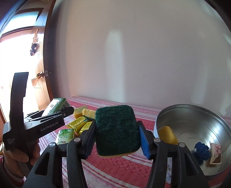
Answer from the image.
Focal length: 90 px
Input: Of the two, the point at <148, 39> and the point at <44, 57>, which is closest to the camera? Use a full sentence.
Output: Between the point at <148, 39> and the point at <44, 57>, the one closer to the camera is the point at <148, 39>.
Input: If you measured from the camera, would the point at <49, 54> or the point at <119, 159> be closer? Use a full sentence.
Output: From the camera's viewpoint, the closer of the point at <49, 54> and the point at <119, 159> is the point at <119, 159>.
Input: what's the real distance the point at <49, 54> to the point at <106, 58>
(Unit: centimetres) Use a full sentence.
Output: Measured in 3D, the distance from the point at <49, 54> to the point at <106, 58> is 67.6 centimetres.
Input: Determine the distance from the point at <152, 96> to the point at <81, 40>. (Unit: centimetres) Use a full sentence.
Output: From the point at <152, 96> to the point at <81, 40> it is 51.9 centimetres.
